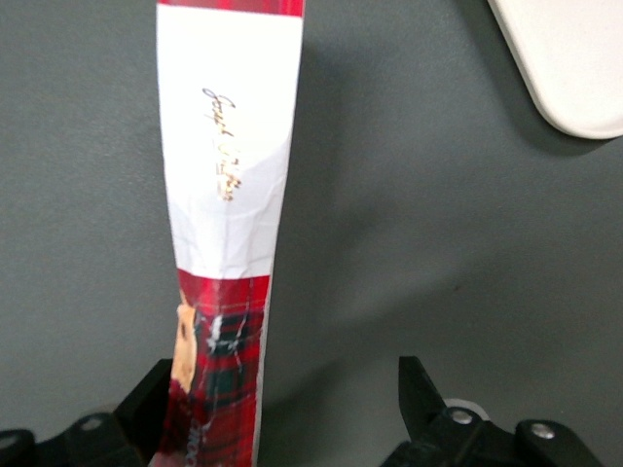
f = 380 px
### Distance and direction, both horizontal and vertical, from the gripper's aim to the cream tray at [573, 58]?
136 mm right, then 134 mm up

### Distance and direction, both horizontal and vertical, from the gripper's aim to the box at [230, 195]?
11 mm left, then 73 mm up

